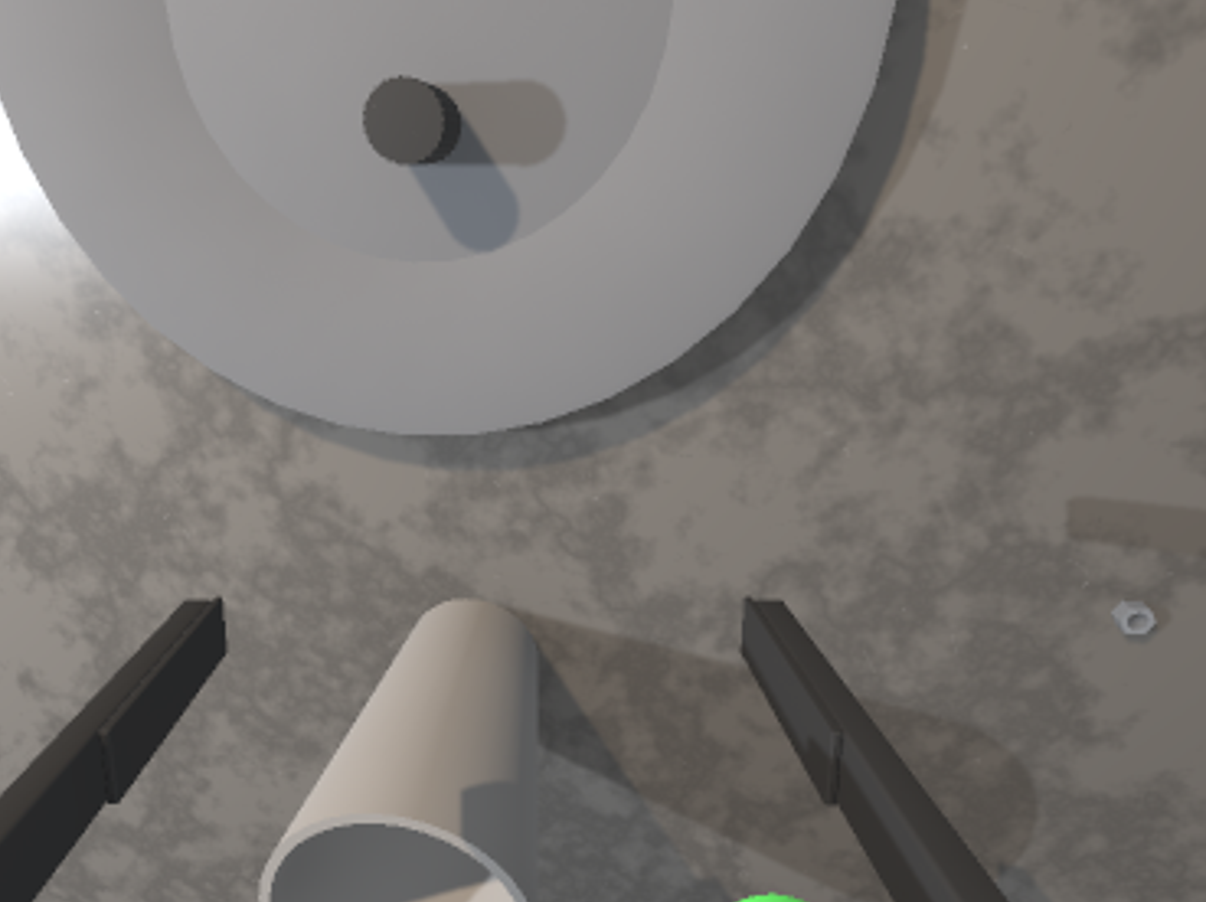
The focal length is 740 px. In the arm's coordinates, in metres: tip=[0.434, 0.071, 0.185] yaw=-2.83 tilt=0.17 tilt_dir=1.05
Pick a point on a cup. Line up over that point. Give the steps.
Cup: pixel (413, 890)
Going straight down, the gripper lands at: (543, 411)
Error right in the image ≈ -0.034 m
Error up in the image ≈ -0.138 m
Image right, in the arm's axes = (cos(yaw), sin(yaw)) = (cos(-2.83), sin(-2.83)) = (-0.952, -0.307)
Image up, in the arm's axes = (-sin(yaw), cos(yaw)) = (0.307, -0.952)
Move = error right × image right + error up × image up = -0.034 × (-0.952, -0.307) + (-0.138) × (0.307, -0.952) = (-0.010, 0.142) m
Target = tip + move = (0.434, 0.071) + (-0.010, 0.142) = (0.424, 0.213) m
Length of the move = √((-0.010)² + 0.142²) = 0.142 m
Already lined up (within 0.02 m)? 0.142 ≥ 0.02, so no
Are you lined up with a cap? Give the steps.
Cap: pixel (413, 122)
Going straight down, the gripper lands at: (543, 411)
Error right in the image ≈ -0.035 m
Error up in the image ≈ 0.089 m
Image right, in the arm's axes = (cos(yaw), sin(yaw)) = (cos(-2.83), sin(-2.83)) = (-0.952, -0.307)
Image up, in the arm's axes = (-sin(yaw), cos(yaw)) = (0.307, -0.952)
Move = error right × image right + error up × image up = -0.035 × (-0.952, -0.307) + 0.089 × (0.307, -0.952) = (0.061, -0.074) m
Target = tip + move = (0.434, 0.071) + (0.061, -0.074) = (0.495, -0.003) m
Length of the move = √(0.061² + (-0.074)²) = 0.096 m
Lined up (within 0.02 m)? 0.096 ≥ 0.02, so no
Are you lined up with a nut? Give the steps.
Nut: pixel (1135, 622)
Going straight down, the gripper lands at: (543, 411)
Error right in the image ≈ 0.200 m
Error up in the image ≈ -0.072 m
Image right, in the arm's axes = (cos(yaw), sin(yaw)) = (cos(-2.83), sin(-2.83)) = (-0.952, -0.307)
Image up, in the arm's axes = (-sin(yaw), cos(yaw)) = (0.307, -0.952)
Move = error right × image right + error up × image up = 0.200 × (-0.952, -0.307) + (-0.072) × (0.307, -0.952) = (-0.213, 0.007) m
Target = tip + move = (0.434, 0.071) + (-0.213, 0.007) = (0.221, 0.078) m
Length of the move = √((-0.213)² + 0.007²) = 0.213 m
Lined up (within 0.02 m)? 0.213 ≥ 0.02, so no
